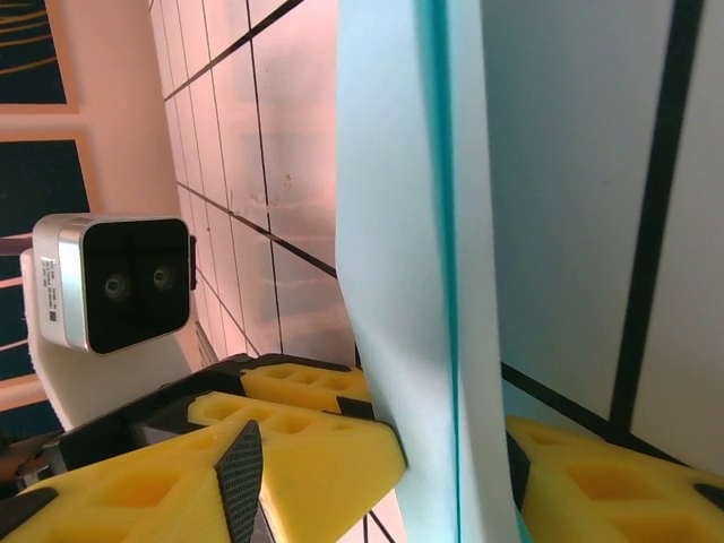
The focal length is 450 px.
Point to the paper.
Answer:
(396, 226)

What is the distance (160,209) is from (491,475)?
632mm

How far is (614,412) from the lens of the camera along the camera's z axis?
0.256 feet

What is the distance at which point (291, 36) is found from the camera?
0.568 feet

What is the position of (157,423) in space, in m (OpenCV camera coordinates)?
(-0.060, 0.043, 0.130)

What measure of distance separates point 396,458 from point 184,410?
0.07 meters

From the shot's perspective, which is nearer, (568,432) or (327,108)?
(568,432)

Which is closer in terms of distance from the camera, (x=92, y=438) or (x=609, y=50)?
(x=609, y=50)

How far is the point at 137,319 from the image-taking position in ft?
0.49

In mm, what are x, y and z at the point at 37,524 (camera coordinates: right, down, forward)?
(-42, 32, 57)

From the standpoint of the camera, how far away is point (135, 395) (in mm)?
155

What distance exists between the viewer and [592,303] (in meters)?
0.08

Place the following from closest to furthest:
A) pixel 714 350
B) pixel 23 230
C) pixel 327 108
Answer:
pixel 714 350 < pixel 327 108 < pixel 23 230

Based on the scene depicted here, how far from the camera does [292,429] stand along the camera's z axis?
122mm

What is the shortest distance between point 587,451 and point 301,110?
154 mm

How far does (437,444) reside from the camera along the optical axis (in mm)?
97

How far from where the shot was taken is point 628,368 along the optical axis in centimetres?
7.4

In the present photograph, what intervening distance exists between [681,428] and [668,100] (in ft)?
0.16
